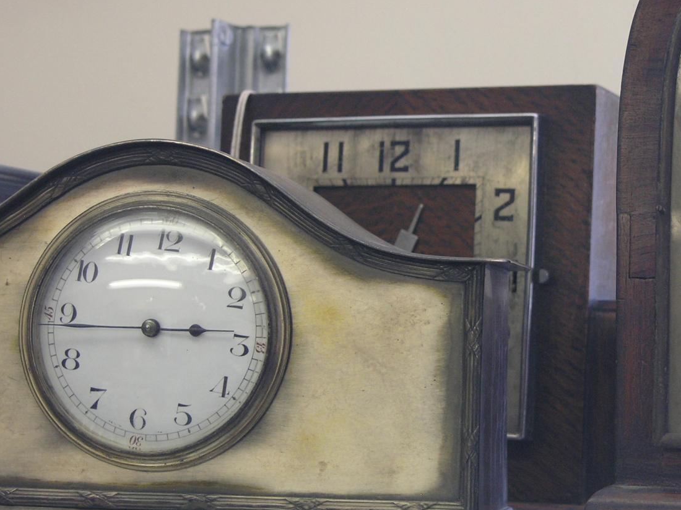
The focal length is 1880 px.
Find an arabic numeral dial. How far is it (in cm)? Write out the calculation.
Location: (154, 331)
Endpoints: (131, 465), (179, 196)
Size in pixels = √((179 − 131)² + (465 − 196)²) = 273 px
True size ≈ 11.1 cm
Distance from the camera = focal length × true size ÷ size in pixels = 1880 × 11.1 ÷ 273 = 76.4 cm
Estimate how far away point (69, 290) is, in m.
0.773
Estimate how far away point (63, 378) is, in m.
0.771
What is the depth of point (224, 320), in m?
0.756
